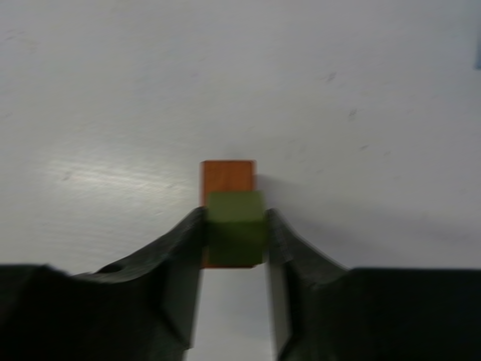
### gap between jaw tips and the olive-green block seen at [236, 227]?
1.2 cm

